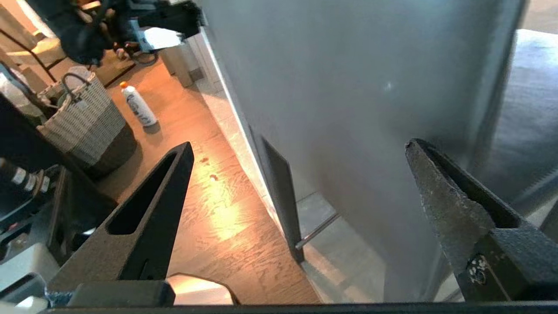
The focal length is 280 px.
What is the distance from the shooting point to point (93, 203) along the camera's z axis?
3.446ft

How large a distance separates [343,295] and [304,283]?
0.349 ft

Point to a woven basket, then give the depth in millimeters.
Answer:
(83,118), 1214 millimeters

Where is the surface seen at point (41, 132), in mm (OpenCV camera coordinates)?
(-908, -97, 1065)

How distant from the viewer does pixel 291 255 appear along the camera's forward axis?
83.8 cm

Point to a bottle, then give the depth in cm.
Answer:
[139, 104], 150.3 cm

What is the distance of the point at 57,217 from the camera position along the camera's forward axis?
46.5cm

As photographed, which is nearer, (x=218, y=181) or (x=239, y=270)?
(x=239, y=270)

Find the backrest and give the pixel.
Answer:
(348, 87)

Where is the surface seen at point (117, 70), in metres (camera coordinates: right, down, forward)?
(-1.279, -0.690, 2.205)

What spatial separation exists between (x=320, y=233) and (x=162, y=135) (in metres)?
1.000

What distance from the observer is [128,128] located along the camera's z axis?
4.774ft

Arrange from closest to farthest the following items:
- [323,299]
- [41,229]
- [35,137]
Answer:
[41,229] → [323,299] → [35,137]

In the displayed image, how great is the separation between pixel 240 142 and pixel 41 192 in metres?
0.805

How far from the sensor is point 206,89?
168.3cm

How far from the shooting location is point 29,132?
963mm

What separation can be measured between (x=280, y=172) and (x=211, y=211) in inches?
20.36

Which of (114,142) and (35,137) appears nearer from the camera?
(35,137)

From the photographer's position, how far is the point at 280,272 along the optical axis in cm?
80.5

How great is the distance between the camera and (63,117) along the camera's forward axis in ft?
3.716
